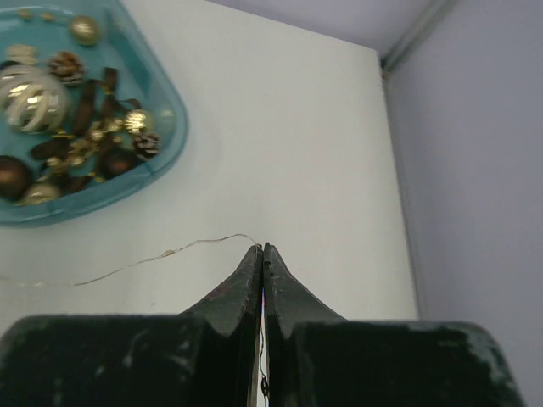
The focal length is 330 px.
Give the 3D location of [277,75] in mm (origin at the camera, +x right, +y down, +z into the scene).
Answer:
(10, -229, 579)

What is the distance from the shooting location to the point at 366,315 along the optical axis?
0.47 m

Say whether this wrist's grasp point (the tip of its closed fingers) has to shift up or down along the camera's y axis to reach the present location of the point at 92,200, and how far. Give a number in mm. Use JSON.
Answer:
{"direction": "up", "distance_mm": 26}

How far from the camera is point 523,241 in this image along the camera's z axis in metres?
0.41

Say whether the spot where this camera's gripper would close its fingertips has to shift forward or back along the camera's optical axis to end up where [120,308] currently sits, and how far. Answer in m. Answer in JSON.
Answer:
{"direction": "forward", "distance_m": 0.226}

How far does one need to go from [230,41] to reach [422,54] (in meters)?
0.36

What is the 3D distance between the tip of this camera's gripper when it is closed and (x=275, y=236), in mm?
319

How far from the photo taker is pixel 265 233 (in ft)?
1.52

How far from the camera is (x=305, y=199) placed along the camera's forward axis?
0.51 m

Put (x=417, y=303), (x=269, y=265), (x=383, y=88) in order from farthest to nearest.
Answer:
(x=383, y=88) → (x=417, y=303) → (x=269, y=265)

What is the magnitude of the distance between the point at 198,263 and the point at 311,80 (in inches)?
15.22

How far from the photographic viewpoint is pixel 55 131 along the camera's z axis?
0.40 meters

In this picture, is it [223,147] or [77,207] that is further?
[223,147]

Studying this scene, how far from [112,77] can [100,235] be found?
226mm

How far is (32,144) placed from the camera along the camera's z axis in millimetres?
403

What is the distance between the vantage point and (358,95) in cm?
62.5

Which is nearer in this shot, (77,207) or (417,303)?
(77,207)

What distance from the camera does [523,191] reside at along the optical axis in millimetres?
422

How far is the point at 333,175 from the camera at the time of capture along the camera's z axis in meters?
0.54

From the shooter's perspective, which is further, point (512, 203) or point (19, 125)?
point (512, 203)

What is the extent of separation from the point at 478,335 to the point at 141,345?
0.03 metres

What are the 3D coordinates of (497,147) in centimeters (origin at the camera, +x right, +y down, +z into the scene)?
(31.7, -8.3, 46.1)

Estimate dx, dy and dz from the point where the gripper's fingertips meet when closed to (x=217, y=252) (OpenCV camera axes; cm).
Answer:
(-6.6, 4.0, 28.5)

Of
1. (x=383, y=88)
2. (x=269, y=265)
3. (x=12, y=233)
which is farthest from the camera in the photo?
(x=383, y=88)

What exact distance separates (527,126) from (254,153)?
1.200 ft

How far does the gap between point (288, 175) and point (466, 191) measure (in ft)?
0.90

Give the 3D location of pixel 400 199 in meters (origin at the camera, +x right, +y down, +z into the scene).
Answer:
(0.219, -0.011, 0.566)
